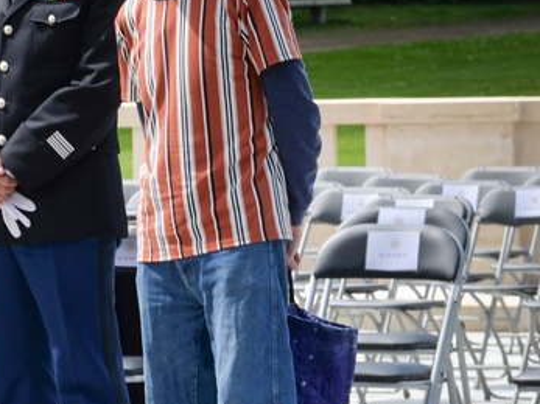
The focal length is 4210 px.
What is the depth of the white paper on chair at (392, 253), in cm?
1593.6
